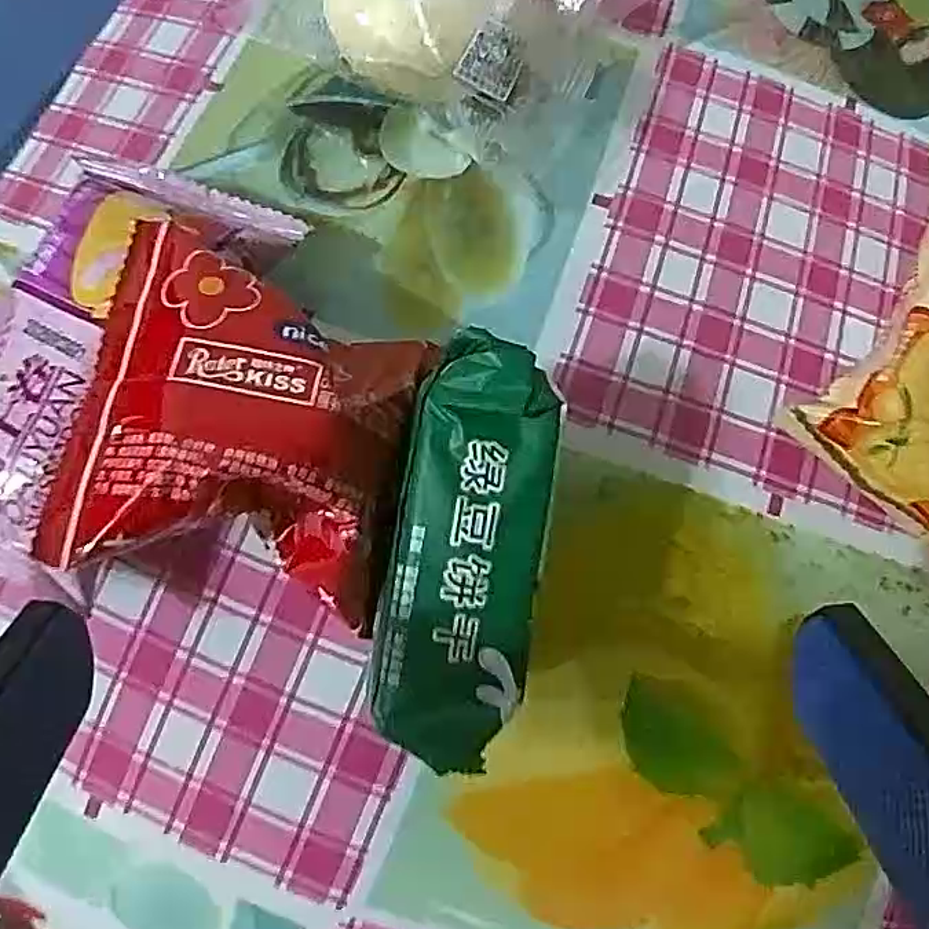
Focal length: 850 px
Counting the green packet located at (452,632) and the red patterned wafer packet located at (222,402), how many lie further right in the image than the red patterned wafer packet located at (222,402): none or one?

One

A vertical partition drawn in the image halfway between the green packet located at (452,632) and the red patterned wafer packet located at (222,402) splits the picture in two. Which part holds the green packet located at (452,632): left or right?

Right

